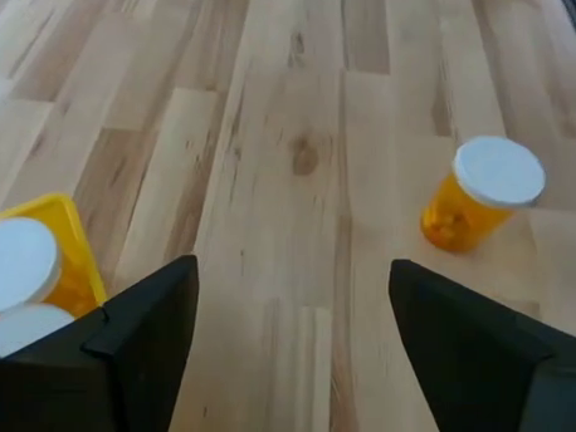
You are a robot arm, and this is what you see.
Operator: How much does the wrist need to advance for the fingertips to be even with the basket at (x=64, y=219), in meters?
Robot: 0.093 meters
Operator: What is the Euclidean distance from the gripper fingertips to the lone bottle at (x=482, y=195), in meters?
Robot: 0.147 meters
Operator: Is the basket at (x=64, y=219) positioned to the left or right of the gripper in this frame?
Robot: Left
